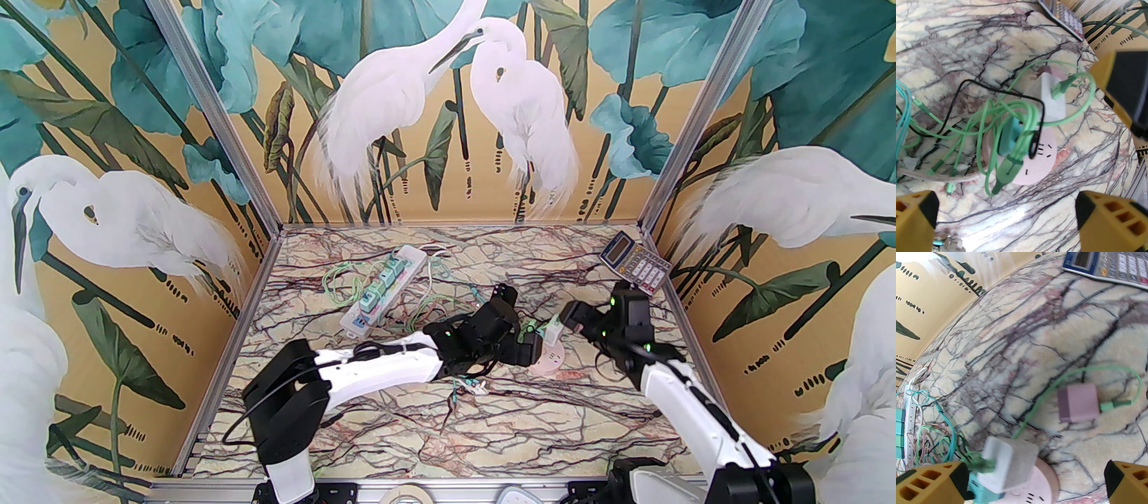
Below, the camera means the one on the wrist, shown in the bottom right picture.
### Is the white plug at x=1011, y=461 less than 2.8 centimetres from the gripper's fingertips?
no

### From the jaws, how far left or right is the pink plug at x=1079, y=402 (cm)? A rough figure will do.
4 centimetres right

### Approach-axis distance from fingertips to the pink plug at x=1079, y=402, please. (Unit: cm) A rough figure will do.
approx. 9 centimetres

